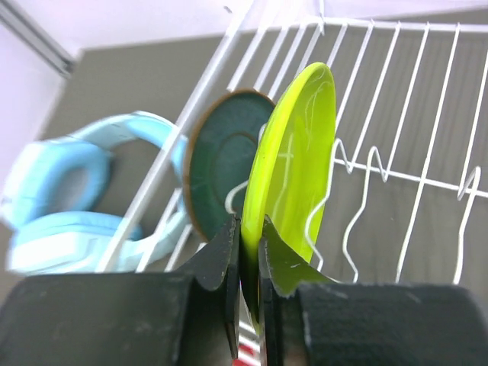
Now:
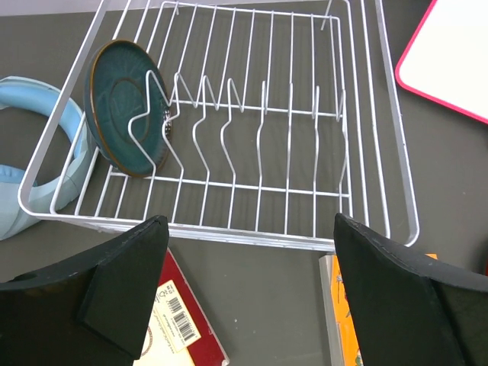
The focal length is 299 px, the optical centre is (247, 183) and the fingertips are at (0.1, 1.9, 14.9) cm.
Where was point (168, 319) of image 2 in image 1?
out of view
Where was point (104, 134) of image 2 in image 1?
[198, 201]
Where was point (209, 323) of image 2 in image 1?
out of view
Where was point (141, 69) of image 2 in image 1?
[260, 119]
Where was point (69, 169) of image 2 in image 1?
[168, 225]
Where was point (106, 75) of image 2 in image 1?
[217, 129]
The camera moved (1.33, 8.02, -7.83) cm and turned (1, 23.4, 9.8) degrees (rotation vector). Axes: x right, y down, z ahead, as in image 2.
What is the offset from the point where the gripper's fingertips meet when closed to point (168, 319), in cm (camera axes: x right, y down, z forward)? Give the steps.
Match in image 1: out of view, so can't triangulate
Estimated depth ≈ 28.0 cm
Right of the camera ≈ -7.5 cm
Down from the camera ≈ 12.9 cm
Offset = (right, down, depth) − fingertips = (-7.5, 12.9, 28.0) − (0.1, 1.9, 14.9) = (-7.6, 11.0, 13.1) cm
Would the fingertips close on that exact spot? no
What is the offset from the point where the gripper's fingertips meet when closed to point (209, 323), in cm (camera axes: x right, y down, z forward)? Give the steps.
Match in image 1: out of view, so can't triangulate
Estimated depth ≈ 28.2 cm
Right of the camera ≈ -3.7 cm
Down from the camera ≈ 13.3 cm
Offset = (right, down, depth) − fingertips = (-3.7, 13.3, 28.2) − (0.1, 1.9, 14.9) = (-3.8, 11.4, 13.3) cm
Would the fingertips close on that exact spot? no
